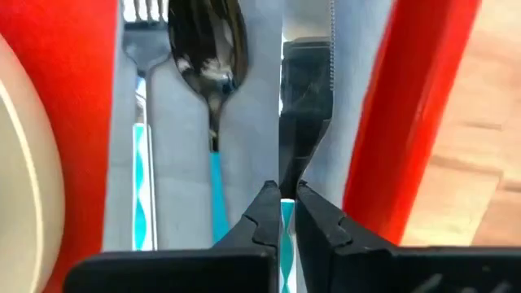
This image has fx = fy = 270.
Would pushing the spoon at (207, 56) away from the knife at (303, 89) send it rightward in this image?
no
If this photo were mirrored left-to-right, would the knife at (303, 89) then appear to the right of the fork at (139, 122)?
no
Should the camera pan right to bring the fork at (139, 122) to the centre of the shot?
no
